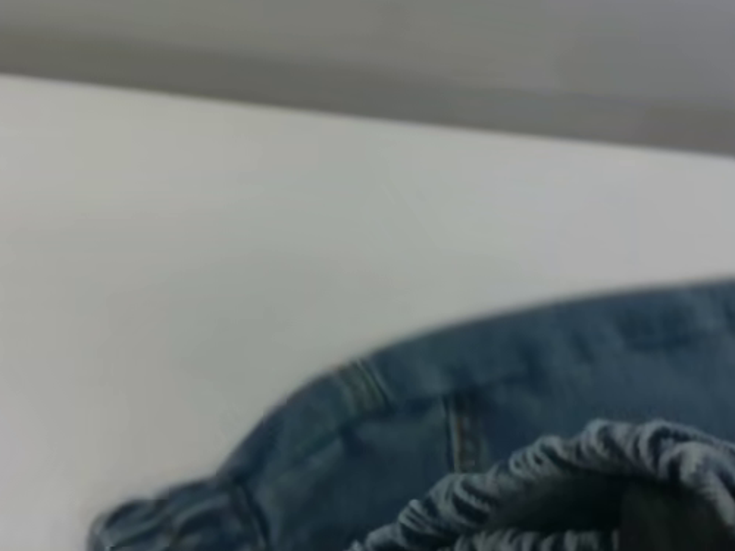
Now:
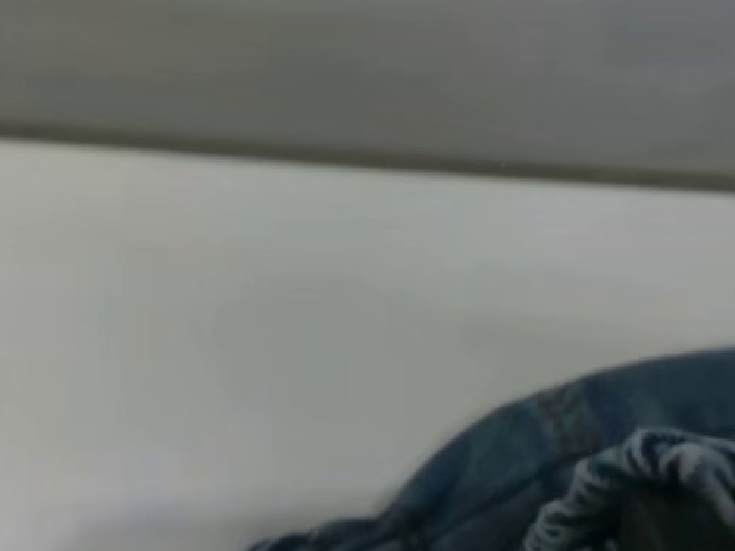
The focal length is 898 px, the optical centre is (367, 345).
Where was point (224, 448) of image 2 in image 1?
[74, 329]
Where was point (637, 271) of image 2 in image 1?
[423, 207]
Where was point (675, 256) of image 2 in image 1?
[455, 197]
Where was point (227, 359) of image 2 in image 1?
[80, 261]
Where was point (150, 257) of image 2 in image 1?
[19, 181]
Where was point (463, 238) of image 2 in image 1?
[283, 177]
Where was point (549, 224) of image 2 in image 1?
[354, 168]
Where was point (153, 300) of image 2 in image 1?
[20, 214]
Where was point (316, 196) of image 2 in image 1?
[161, 139]
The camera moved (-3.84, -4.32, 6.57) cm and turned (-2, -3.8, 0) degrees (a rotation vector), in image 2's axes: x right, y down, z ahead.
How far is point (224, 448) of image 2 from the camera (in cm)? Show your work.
Match in image 1: (74, 329)
Lens distortion: small
With the camera's turn undone = (74, 329) rotated by (2, 3.8, 0) degrees = (138, 298)
Shift in y = 298 - 448 = -150 px
Pixels from centre = 298 - 345 = -47 px
Depth = (focal length * move down - pixels from centre * move ahead) / shift = (898 * (-4.32) - (-47) * 6.57) / (-150) = (-3879.36 - (-308.79)) / (-150) = -3570.57 / (-150) = 23.8 cm
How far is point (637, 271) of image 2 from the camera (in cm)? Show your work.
Match in image 1: (423, 207)
Lens distortion: small
With the camera's turn undone = (423, 207) rotated by (2, 3.8, 0) degrees = (484, 174)
Shift in x = 484 - 637 = -153 px
Pixels from centre = 484 - 367 = 117 px
Depth = (focal length * move right - pixels from centre * move ahead) / shift = (898 * (-3.84) - 117 * 6.57) / (-153) = (-3448.32 - 768.69) / (-153) = -4217.01 / (-153) = 27.6 cm
